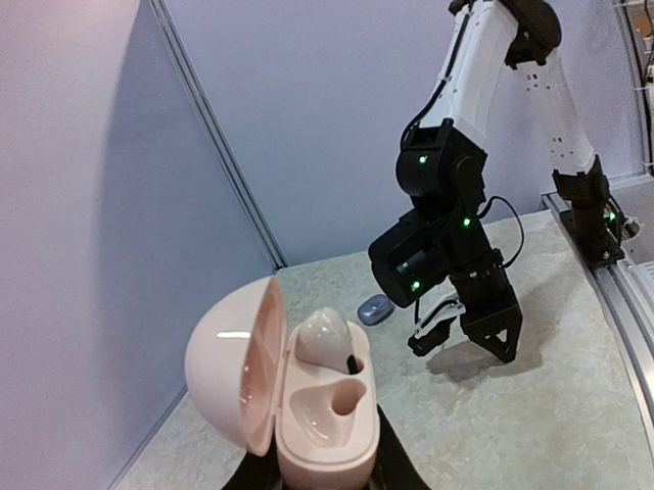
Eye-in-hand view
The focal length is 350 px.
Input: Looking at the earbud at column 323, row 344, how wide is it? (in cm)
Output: Approximately 1.3 centimetres.
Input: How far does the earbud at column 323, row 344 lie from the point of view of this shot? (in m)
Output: Approximately 0.077 metres.
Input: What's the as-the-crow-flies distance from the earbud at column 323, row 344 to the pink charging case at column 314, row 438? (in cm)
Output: Approximately 2.2 centimetres.
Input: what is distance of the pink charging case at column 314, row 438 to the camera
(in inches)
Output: Approximately 2.4 inches.
